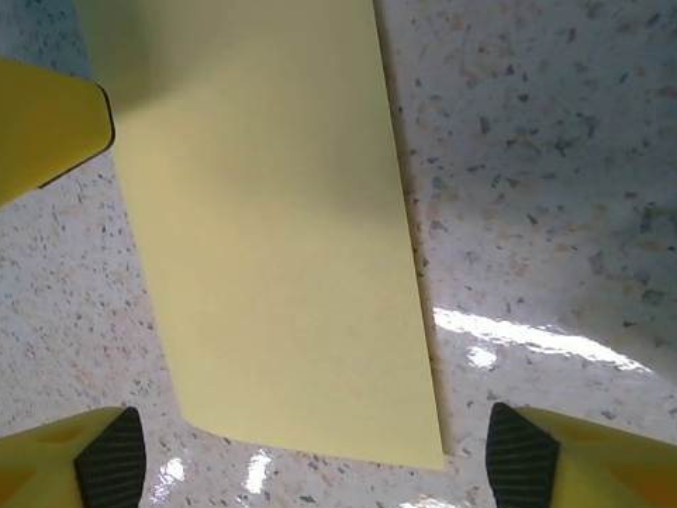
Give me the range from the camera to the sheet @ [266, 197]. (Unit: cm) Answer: 14.6 centimeters
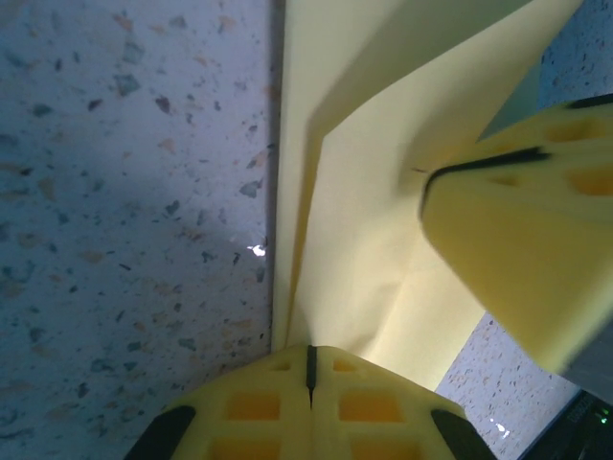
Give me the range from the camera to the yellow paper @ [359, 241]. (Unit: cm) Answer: 9.0 centimeters
